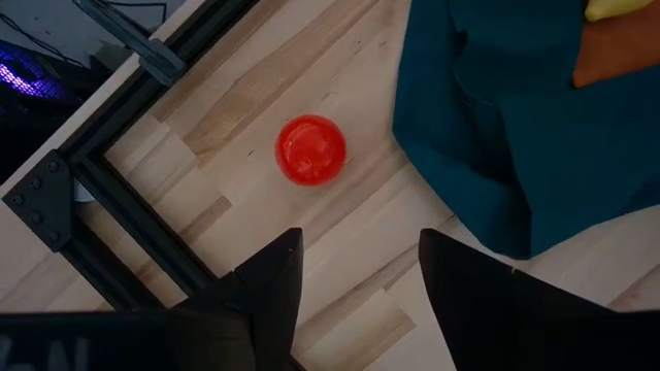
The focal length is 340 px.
For a straight-on approach to the teal cloth at 495,114, what lateral and vertical repositioning does the gripper need first? [m]
Answer:
0.112 m right; 0.022 m up.
How far must the jaws travel forward to reach the level of the teal cloth at 495,114? [m]
Answer:
0.159 m.
How far are the fingers' ends from the red ball at 310,150? [m]
Answer:
0.145 m.
